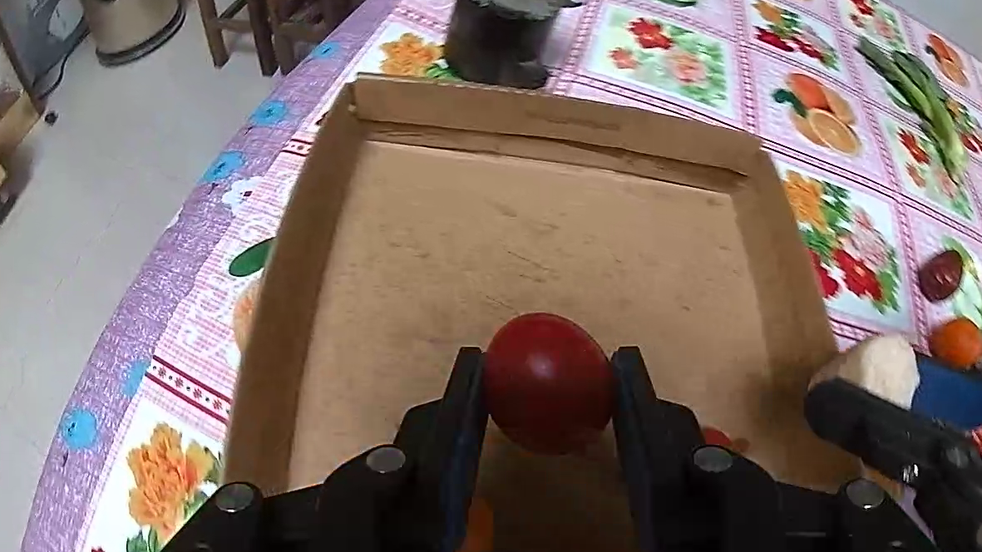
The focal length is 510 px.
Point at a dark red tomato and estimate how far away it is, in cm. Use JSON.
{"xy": [547, 374], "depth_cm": 10.3}
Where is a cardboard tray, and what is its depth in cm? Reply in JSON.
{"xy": [441, 213], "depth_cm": 21.7}
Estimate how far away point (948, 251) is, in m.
0.255
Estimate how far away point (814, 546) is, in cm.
6.2
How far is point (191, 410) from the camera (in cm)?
14.6
